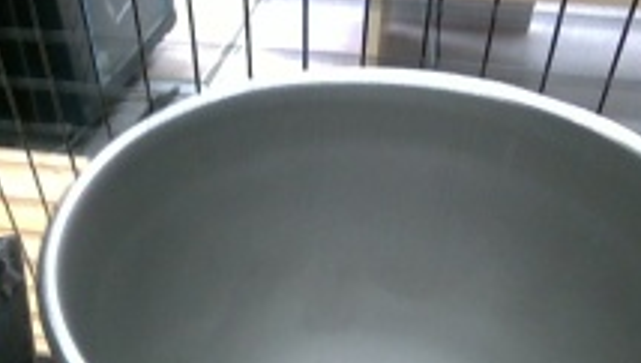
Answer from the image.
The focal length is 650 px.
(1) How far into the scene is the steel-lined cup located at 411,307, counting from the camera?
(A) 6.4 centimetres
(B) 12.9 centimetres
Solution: B
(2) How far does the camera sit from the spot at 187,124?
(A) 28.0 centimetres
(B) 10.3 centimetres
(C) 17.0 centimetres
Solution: B
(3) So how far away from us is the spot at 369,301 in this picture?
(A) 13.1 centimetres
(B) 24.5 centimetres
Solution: A
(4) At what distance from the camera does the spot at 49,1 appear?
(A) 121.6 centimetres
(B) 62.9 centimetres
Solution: A
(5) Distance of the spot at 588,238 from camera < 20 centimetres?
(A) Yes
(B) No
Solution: A
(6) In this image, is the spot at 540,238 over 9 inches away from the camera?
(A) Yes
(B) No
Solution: B
